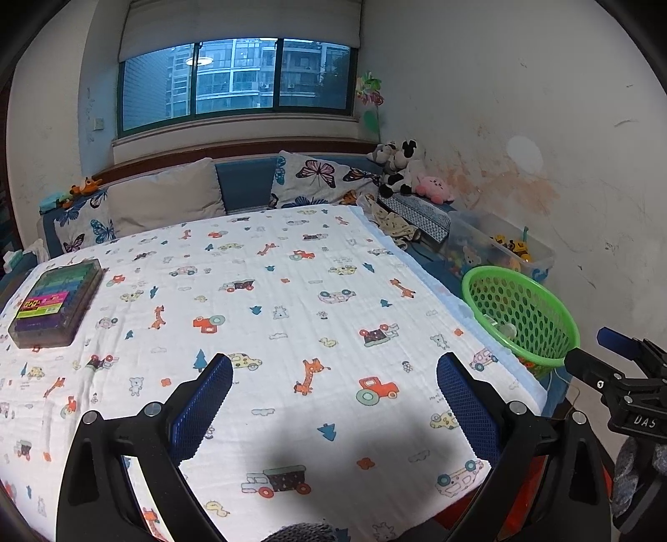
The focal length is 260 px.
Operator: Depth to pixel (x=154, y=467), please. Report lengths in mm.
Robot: 38 millimeters
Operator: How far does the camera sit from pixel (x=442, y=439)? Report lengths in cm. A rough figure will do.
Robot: 20 centimeters
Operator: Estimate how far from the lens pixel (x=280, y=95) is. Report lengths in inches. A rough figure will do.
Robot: 66 inches
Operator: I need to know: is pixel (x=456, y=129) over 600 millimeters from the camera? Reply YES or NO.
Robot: YES
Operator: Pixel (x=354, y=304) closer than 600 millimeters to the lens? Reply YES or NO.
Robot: YES
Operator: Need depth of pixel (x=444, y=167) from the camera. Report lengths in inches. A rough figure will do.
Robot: 49 inches
